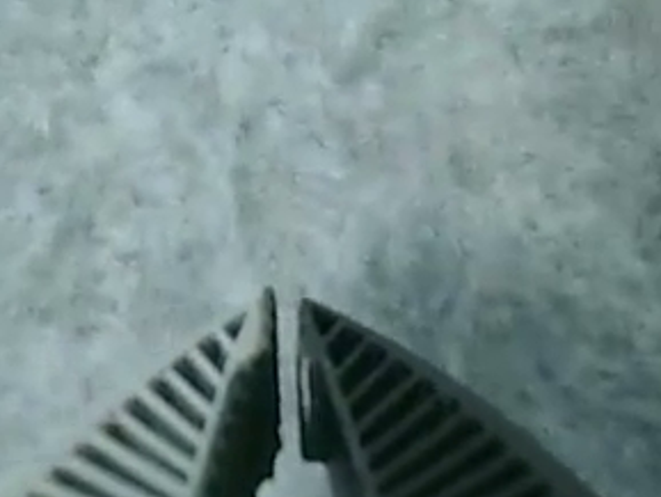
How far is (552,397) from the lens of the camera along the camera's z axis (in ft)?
0.489

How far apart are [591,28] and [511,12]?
0.013 metres

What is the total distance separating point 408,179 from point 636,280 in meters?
0.038

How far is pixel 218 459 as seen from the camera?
3.94 inches

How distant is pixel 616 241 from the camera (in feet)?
0.500

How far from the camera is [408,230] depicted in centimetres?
16.0

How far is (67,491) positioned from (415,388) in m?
0.035

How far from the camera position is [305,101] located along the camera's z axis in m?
0.168

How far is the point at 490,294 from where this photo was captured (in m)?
0.154

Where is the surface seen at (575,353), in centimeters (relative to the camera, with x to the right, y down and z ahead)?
(3.6, 1.5, 15.0)

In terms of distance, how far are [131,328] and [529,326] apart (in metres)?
0.061

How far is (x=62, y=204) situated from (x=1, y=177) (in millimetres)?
12

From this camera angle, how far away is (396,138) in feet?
0.536

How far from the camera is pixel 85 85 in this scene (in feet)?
0.578

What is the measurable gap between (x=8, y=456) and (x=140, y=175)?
0.047 metres

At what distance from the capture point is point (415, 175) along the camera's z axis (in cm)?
16.2

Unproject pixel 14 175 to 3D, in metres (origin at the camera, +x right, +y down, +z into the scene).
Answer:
(-0.052, -0.012, 0.174)

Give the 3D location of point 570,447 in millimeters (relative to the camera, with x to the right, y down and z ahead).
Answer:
(34, 28, 147)
